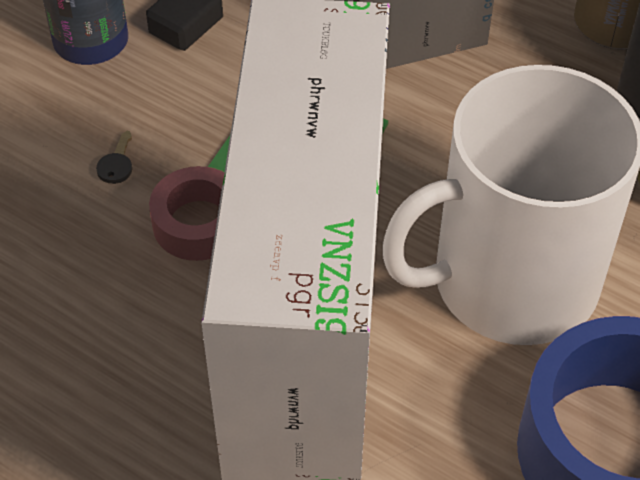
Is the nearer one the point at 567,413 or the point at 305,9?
the point at 305,9

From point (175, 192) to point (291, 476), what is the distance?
0.749 ft

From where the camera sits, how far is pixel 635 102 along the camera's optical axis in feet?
2.437

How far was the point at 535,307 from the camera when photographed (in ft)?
2.111

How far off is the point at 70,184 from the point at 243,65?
0.247m

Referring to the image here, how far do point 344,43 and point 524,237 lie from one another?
0.138m

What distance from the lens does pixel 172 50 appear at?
2.623 ft

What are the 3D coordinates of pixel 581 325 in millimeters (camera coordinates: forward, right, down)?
(621, 125, 41)

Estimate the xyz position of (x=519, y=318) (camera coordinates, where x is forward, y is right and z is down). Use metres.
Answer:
(0.652, 0.100, 0.039)

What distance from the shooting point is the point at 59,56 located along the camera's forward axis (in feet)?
2.612

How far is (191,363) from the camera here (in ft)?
2.179

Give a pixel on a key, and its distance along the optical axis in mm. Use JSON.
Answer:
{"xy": [116, 163], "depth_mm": 740}

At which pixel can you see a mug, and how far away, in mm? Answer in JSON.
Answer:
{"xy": [515, 240], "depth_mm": 604}

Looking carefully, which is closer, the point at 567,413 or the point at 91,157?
the point at 567,413

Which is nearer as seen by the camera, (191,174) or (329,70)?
(329,70)

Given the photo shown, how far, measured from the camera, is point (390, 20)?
0.757 metres

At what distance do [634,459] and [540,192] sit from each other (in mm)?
154

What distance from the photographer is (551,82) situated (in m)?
0.637

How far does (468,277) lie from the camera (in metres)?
0.648
